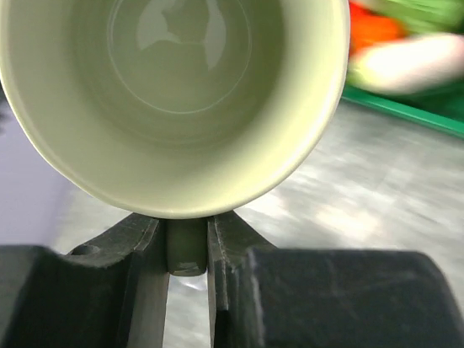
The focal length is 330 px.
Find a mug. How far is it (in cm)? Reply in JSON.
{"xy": [173, 77], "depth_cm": 15.8}
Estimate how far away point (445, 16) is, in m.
0.362
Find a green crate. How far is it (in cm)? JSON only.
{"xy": [422, 109], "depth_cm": 38.8}
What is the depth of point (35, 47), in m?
0.095
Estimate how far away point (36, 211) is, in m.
0.804
